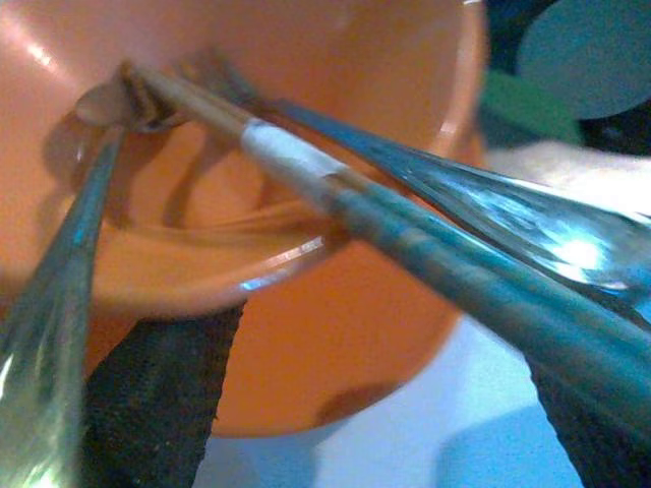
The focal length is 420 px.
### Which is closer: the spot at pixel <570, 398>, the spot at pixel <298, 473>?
The spot at pixel <570, 398>

